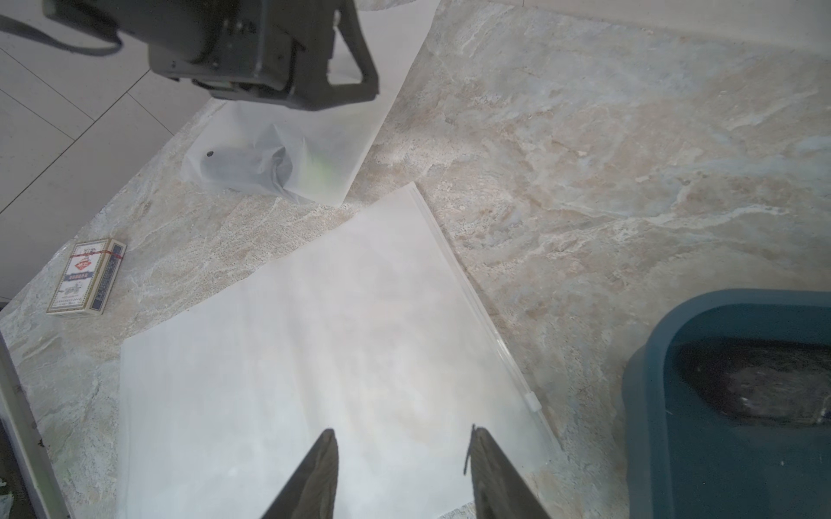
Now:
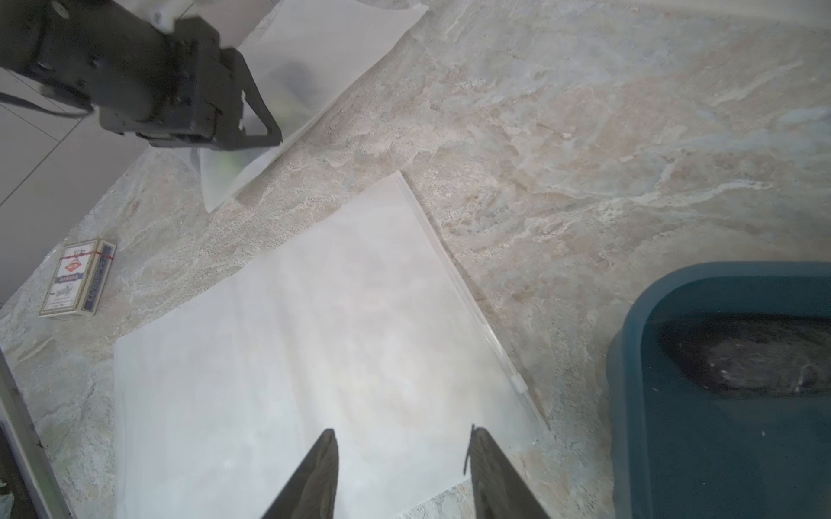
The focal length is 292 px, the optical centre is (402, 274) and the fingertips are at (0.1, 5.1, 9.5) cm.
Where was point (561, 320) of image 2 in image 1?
[575, 338]
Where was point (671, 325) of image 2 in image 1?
[689, 349]
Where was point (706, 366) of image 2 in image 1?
[726, 393]
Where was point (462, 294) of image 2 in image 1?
[475, 308]
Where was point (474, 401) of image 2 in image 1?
[485, 417]
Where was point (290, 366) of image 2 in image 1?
[299, 374]
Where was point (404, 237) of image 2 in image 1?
[417, 249]
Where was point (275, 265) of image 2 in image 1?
[286, 272]
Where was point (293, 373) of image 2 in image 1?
[302, 382]
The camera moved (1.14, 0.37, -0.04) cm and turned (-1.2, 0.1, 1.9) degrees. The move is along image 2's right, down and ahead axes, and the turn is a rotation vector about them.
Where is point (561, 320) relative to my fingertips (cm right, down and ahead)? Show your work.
In image 1: (575, 338)
Lens distortion: small
Corrected for the turn = (575, 338) rotated by (1.2, -0.1, -1.9) degrees = (576, 326)
Parallax in x = 576 - 561 = 15 px
Pixels from centre = 576 - 402 = 174 px
Depth = (focal length · move right - pixels from centre · move ahead) / parallax = (292 · 1.14 - 174 · (-0.04)) / 15 = (332.88 - (-6.96)) / 15 = 339.84 / 15 = 22.7 cm
Right of the camera ≈ 12.4 cm
Down from the camera ≈ 3.3 cm
From the fingertips = (right, down, depth) - fingertips = (12.4, 3.3, 22.7) - (0.1, 5.1, 9.5) = (12.3, -1.8, 13.2) cm
If I closed now, would that point be between the fingertips? no
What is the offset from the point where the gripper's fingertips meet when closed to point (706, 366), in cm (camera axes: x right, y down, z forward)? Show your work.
In image 1: (726, 393)
Lens distortion: small
Corrected for the turn = (726, 393) rotated by (1.2, -0.1, -1.9) degrees = (726, 375)
Parallax in x = 726 - 706 = 20 px
Pixels from centre = 726 - 402 = 324 px
Depth = (focal length · move right - pixels from centre · move ahead) / parallax = (292 · 1.14 - 324 · (-0.04)) / 20 = (332.88 - (-12.96)) / 20 = 345.84 / 20 = 17.3 cm
Right of the camera ≈ 18.1 cm
Down from the camera ≈ 5.1 cm
From the fingertips = (right, down, depth) - fingertips = (18.1, 5.1, 17.3) - (0.1, 5.1, 9.5) = (18.0, 0.0, 7.8) cm
If I closed now, would that point be between the fingertips? no
